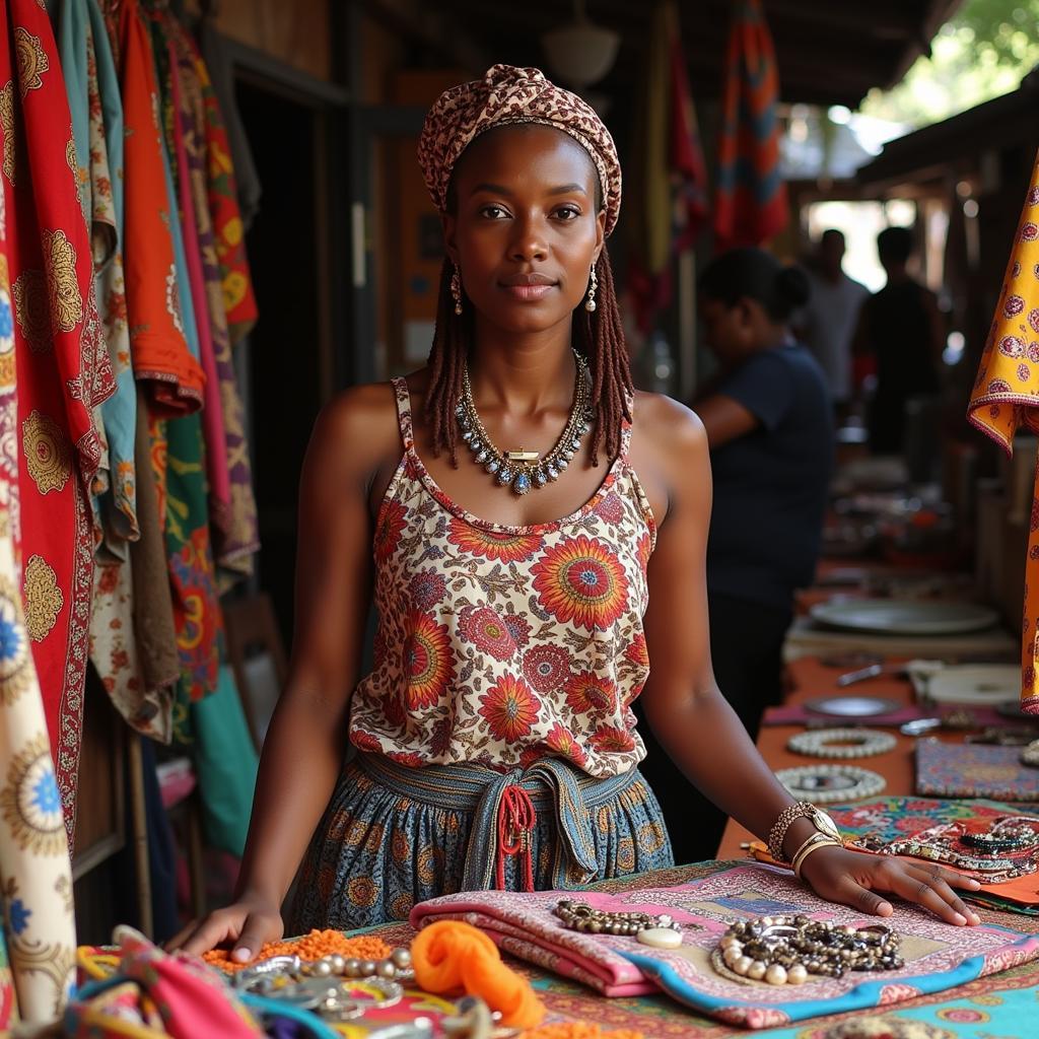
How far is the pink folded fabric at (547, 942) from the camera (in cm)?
148.3
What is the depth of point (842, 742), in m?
2.701
